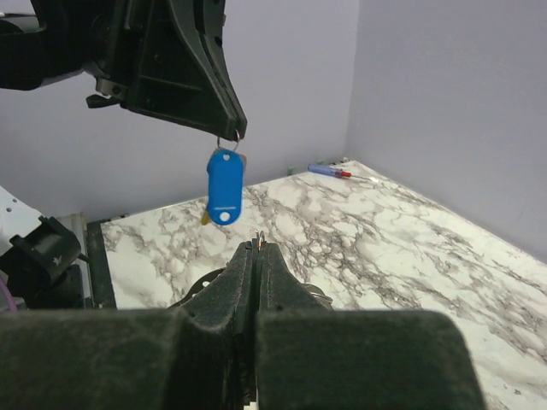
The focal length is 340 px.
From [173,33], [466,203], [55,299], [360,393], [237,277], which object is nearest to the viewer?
[360,393]

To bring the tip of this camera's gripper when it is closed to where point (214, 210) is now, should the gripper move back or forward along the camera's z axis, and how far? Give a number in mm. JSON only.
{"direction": "forward", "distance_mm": 63}

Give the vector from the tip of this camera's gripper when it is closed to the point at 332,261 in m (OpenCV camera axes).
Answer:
(0.110, 0.080, 0.466)

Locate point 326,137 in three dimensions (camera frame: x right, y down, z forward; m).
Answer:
(0.150, -0.206, 0.993)

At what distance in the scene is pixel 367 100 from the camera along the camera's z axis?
91.6 centimetres

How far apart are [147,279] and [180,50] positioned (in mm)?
452

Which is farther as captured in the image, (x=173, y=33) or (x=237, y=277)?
(x=173, y=33)

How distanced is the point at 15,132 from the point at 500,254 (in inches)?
37.21

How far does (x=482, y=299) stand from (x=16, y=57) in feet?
2.19

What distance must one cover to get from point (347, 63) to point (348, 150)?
25.4cm

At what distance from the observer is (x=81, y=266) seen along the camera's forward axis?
0.60 metres

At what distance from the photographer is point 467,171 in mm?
717

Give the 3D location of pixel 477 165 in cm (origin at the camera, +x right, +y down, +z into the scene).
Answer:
(42.1, -8.8, 69.5)

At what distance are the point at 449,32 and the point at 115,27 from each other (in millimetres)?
686

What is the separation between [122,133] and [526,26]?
0.78 m

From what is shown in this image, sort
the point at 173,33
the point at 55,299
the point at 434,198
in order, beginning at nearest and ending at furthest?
the point at 173,33, the point at 55,299, the point at 434,198

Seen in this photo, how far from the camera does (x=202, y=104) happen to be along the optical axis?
0.21 metres

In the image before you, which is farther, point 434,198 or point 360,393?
point 434,198

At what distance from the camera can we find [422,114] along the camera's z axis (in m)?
0.78

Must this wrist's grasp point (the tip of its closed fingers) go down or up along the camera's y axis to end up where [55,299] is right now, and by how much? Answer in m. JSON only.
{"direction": "down", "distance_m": 0.113}

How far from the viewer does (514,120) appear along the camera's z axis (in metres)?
0.61

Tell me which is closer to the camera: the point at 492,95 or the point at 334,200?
the point at 492,95

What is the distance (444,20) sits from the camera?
674 millimetres

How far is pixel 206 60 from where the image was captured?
213 millimetres

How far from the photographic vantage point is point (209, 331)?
0.04 metres

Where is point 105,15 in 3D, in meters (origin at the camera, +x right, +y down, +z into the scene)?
(-0.133, -0.149, 0.257)

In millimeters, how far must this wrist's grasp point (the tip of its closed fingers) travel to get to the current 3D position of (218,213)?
72
